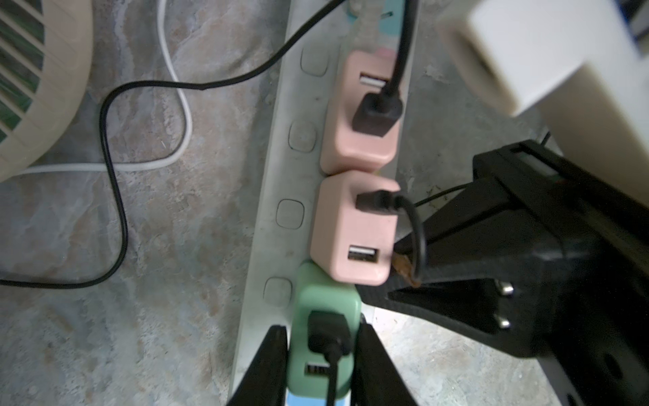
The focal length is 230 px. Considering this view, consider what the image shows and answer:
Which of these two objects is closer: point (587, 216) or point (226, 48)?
point (587, 216)

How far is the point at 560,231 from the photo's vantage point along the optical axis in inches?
2.85

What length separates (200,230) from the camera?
15.0 centimetres

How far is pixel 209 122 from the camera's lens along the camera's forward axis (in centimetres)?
15.0

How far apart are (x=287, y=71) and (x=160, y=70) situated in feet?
0.28

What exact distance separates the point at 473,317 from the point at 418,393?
10.8 centimetres

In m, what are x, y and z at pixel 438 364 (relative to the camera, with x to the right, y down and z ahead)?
(0.090, 0.115, 0.174)

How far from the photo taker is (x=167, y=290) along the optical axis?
0.484ft

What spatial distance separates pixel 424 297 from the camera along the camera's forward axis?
0.375 feet

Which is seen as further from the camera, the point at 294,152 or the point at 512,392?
the point at 512,392

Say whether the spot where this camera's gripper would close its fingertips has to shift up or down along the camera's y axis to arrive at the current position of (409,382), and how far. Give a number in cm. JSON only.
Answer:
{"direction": "down", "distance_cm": 7.4}

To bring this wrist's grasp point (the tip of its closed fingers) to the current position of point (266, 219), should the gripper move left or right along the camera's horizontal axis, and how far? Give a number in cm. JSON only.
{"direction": "left", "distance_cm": 3.1}

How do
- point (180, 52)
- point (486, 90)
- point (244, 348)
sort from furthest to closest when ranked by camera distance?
point (180, 52) → point (244, 348) → point (486, 90)

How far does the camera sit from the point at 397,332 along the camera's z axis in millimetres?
169

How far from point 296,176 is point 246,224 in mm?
52

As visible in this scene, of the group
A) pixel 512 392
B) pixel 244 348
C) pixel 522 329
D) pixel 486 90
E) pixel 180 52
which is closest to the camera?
pixel 486 90

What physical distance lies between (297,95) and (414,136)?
93 millimetres

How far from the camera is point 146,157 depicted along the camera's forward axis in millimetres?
145

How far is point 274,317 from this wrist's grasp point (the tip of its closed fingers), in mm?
43

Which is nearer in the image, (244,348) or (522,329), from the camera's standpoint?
(522,329)

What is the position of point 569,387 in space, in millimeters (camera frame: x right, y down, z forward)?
(89, 61, 81)

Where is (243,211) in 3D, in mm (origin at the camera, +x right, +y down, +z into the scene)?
(-53, 4, 154)

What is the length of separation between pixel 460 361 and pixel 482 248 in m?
0.14

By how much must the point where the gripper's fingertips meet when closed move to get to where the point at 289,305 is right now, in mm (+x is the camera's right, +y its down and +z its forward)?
(-18, 3, 34)

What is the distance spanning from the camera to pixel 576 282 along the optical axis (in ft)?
0.25

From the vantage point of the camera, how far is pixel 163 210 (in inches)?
5.78

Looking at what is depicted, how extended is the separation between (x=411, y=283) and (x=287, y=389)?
61 millimetres
